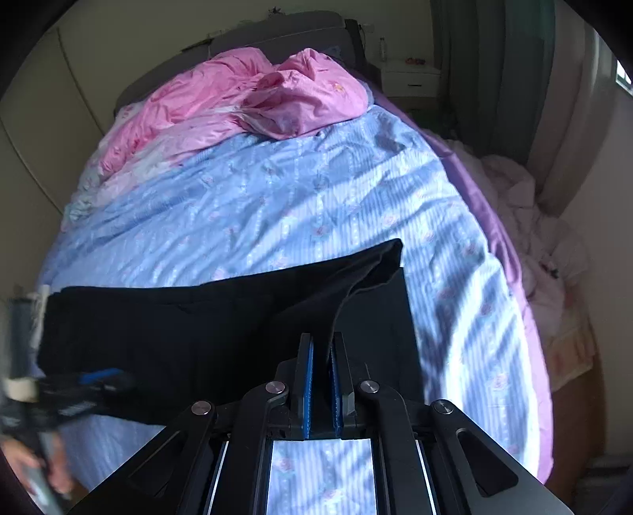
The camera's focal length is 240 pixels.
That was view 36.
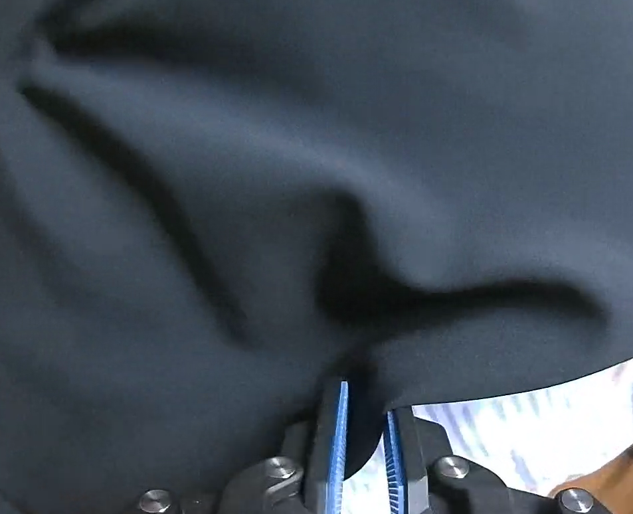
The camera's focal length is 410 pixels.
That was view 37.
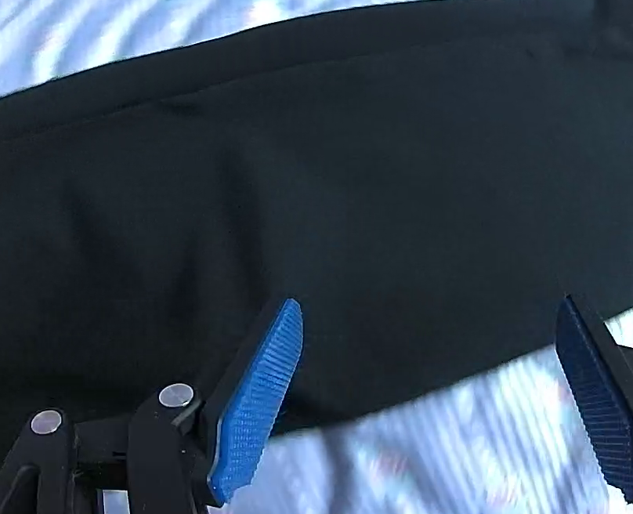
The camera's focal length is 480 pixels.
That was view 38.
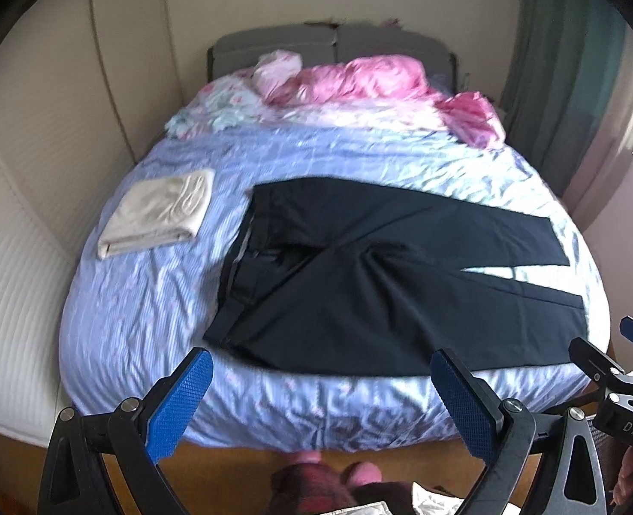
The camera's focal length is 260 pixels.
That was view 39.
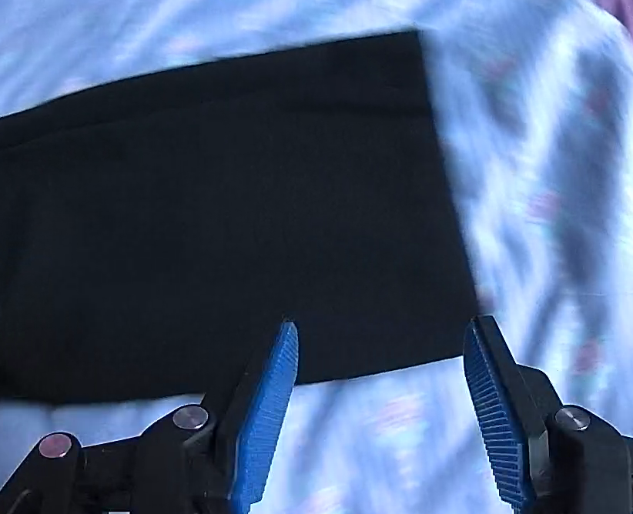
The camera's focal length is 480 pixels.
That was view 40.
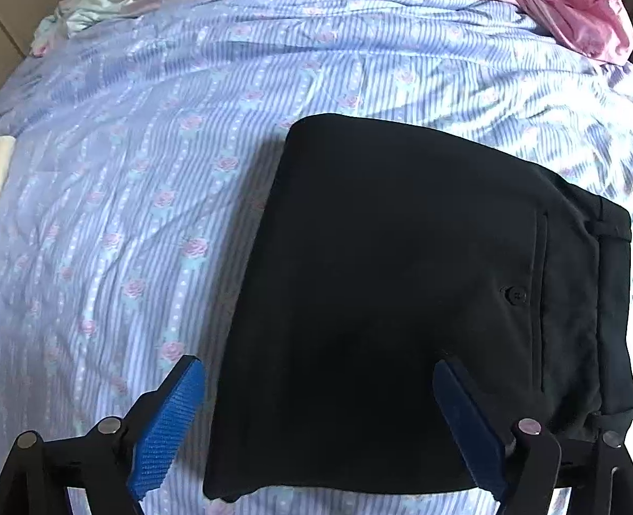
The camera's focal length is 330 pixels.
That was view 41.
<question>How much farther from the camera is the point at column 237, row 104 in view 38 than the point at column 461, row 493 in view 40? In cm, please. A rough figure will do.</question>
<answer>4 cm</answer>
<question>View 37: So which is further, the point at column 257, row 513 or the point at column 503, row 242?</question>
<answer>the point at column 503, row 242</answer>
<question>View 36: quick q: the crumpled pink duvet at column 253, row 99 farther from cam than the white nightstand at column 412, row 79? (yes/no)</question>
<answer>no</answer>
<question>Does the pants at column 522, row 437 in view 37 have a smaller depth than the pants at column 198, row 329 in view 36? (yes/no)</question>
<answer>yes</answer>
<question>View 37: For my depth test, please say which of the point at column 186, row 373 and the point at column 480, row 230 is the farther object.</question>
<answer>the point at column 186, row 373</answer>
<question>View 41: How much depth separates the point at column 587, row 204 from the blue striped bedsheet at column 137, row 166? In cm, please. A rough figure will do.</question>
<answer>about 9 cm</answer>
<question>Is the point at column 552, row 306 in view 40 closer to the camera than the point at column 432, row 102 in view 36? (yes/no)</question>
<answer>yes</answer>
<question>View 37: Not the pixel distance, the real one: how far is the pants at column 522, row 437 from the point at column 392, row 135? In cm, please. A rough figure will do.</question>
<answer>about 12 cm</answer>
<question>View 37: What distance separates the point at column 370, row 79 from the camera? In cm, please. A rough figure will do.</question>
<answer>about 12 cm</answer>
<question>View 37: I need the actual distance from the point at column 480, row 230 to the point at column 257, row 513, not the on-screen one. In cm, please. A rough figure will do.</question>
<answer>about 10 cm</answer>
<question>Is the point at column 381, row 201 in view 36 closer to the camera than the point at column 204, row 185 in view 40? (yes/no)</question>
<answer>no</answer>
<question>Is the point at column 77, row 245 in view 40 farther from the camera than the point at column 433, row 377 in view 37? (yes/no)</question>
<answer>yes</answer>
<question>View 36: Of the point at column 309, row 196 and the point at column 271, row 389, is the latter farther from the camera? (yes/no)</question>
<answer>no</answer>
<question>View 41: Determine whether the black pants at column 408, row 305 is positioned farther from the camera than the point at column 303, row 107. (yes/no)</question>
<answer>no</answer>
